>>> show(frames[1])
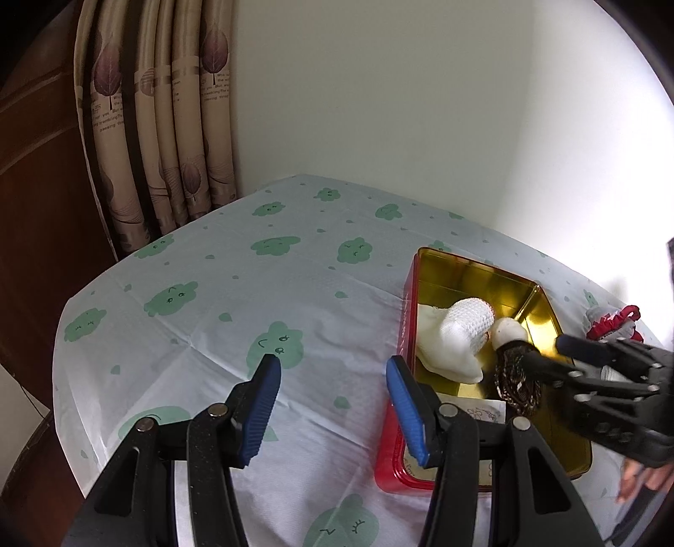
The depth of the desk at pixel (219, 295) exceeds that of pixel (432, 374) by 5 cm.
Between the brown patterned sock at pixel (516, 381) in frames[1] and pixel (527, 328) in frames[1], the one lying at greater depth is pixel (527, 328) in frames[1].
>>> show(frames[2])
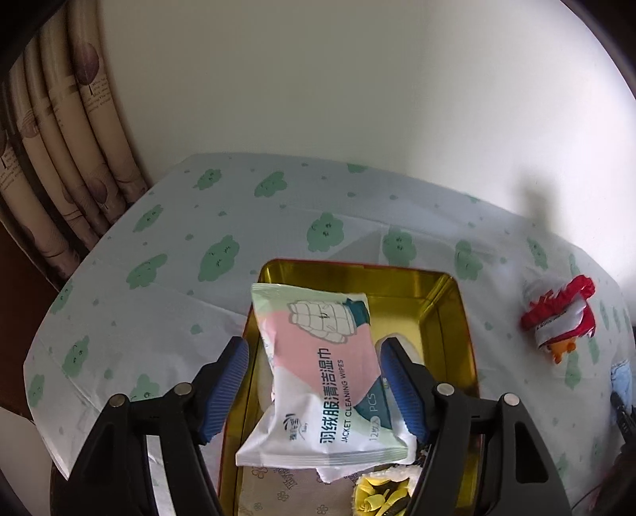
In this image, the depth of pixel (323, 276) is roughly 22 cm.
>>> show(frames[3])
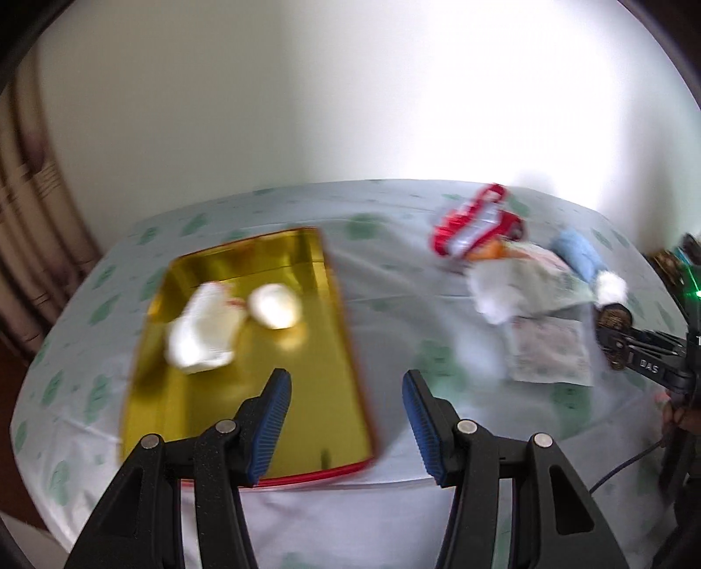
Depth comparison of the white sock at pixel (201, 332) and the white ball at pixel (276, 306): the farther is the white ball.
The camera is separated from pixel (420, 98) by 34 cm.
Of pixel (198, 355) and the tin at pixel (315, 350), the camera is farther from the tin at pixel (315, 350).
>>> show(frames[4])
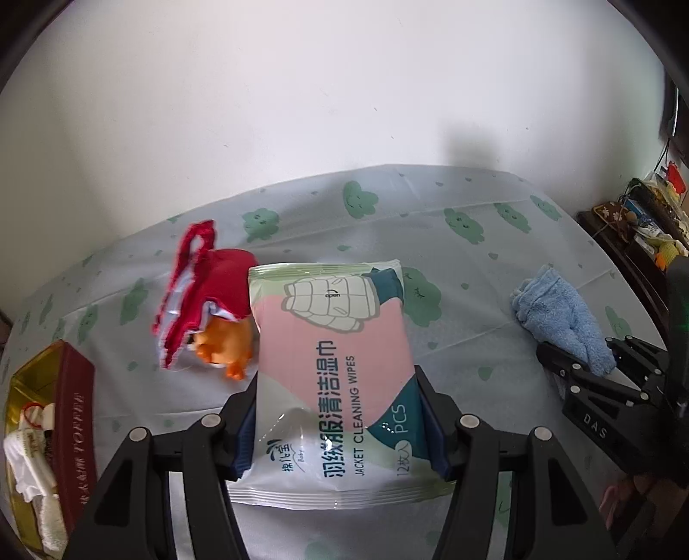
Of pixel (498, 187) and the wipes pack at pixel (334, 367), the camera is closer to the wipes pack at pixel (334, 367).
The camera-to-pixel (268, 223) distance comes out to 30 cm.
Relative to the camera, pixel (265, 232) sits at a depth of 29 cm.
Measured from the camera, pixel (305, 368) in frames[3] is 22 cm away.
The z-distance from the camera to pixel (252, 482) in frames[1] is 12 cm.
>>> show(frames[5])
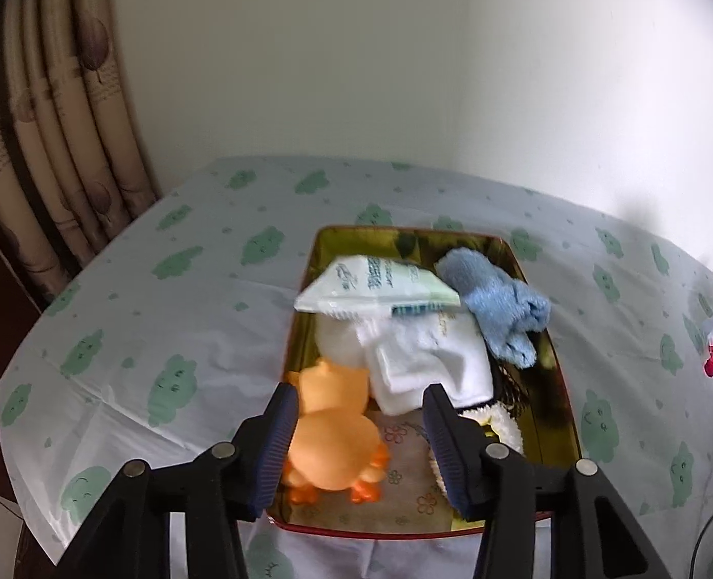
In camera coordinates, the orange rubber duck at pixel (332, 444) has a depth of 14 cm.
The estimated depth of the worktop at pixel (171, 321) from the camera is 26 cm.
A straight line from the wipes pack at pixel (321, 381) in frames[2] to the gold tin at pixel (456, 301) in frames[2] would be 14 cm long.
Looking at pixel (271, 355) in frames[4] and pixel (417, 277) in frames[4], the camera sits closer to pixel (271, 355) in frames[4].
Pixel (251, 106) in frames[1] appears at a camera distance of 54 cm.
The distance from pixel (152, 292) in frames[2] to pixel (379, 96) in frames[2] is 40 cm.
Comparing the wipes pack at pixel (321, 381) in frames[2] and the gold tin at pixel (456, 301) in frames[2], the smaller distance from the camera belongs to the wipes pack.
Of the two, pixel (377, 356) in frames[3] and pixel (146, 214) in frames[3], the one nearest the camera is pixel (377, 356) in frames[3].
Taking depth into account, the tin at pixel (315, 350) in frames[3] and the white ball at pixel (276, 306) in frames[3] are 5 cm apart.
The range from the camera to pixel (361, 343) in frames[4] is 11 cm.
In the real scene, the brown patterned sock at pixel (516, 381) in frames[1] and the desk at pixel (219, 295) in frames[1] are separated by 30 cm, point to point.
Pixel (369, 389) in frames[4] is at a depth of 9 cm.
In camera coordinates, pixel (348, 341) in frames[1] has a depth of 23 cm.
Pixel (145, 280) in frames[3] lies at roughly 32 cm from the camera.
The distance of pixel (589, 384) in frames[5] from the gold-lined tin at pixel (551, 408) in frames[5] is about 8 cm.
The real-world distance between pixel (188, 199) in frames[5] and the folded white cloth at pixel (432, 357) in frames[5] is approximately 44 cm.
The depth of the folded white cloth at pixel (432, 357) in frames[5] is 18 cm.
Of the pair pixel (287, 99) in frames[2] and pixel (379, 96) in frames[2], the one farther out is pixel (287, 99) in frames[2].
